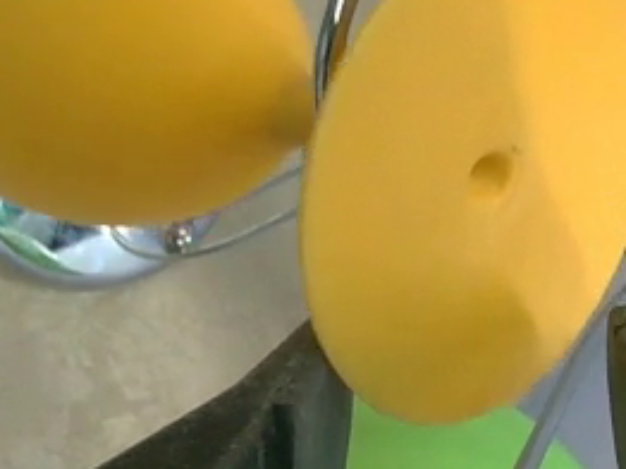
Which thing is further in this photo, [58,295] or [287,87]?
[58,295]

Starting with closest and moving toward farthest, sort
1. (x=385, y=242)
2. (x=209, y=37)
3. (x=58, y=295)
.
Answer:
(x=385, y=242)
(x=209, y=37)
(x=58, y=295)

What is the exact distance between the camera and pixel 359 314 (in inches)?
4.74

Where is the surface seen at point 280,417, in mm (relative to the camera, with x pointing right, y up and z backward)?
(-3, -19, -101)

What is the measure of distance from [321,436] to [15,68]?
10.3cm

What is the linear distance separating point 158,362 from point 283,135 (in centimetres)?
33.2

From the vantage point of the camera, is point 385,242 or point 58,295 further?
point 58,295

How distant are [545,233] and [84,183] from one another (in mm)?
97

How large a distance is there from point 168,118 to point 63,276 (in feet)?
0.920

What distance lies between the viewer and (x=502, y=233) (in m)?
0.134

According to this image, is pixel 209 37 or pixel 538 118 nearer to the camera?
pixel 538 118

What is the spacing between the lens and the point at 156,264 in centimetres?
47.8

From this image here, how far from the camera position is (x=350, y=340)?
4.76 inches

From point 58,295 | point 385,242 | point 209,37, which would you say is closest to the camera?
point 385,242

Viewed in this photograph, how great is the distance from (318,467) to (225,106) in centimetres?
8.5

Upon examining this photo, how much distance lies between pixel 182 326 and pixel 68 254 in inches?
3.33

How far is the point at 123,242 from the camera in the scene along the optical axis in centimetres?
45.6

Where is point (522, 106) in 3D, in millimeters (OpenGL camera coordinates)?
(29, 18, -129)

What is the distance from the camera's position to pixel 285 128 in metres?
0.186

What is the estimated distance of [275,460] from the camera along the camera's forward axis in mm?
98

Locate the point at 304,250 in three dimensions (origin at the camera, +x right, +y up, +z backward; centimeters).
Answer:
(-0.1, -0.2, -11.1)

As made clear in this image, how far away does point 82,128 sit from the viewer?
18.6cm

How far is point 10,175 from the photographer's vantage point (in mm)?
206
